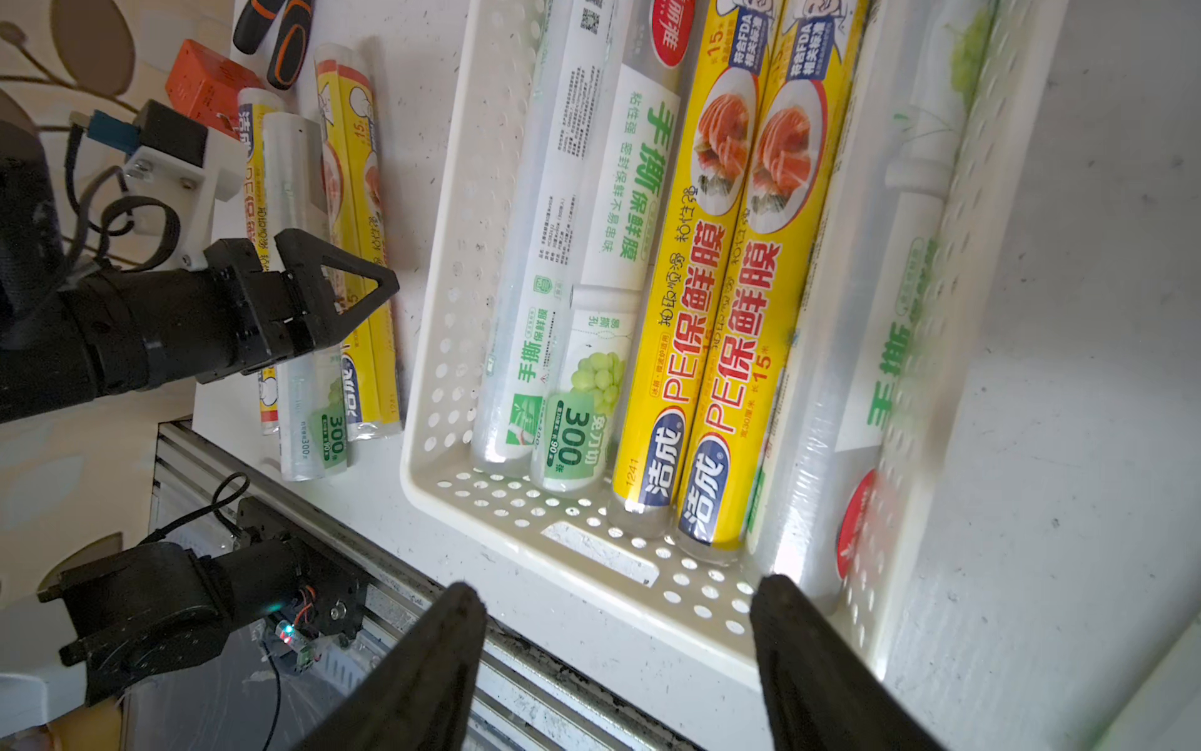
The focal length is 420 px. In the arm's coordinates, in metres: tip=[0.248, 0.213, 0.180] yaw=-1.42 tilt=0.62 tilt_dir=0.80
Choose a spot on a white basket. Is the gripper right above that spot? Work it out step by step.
White basket: at (685, 601)
Spot straight below the gripper: (710, 479)
Gap right in the picture ≈ -0.008 m
Gap up in the picture ≈ -0.050 m
Picture right, in the arm's axes = (cos(yaw), sin(yaw)) = (cos(-1.42), sin(-1.42)) = (0.150, -0.989)
Picture up, in the arm's axes = (-sin(yaw), cos(yaw)) = (0.989, 0.150)
Move = gap right * picture right + gap up * picture up = -0.008 * (0.150, -0.989) + (-0.050) * (0.989, 0.150) = (-0.051, 0.000) m
Target = tip + move = (0.248, 0.213) + (-0.051, 0.000) = (0.197, 0.213) m
Distance to move = sqrt((-0.051)^2 + 0.000^2) = 0.051 m
Lined up (within 0.02 m)? 0.051 >= 0.02, so no
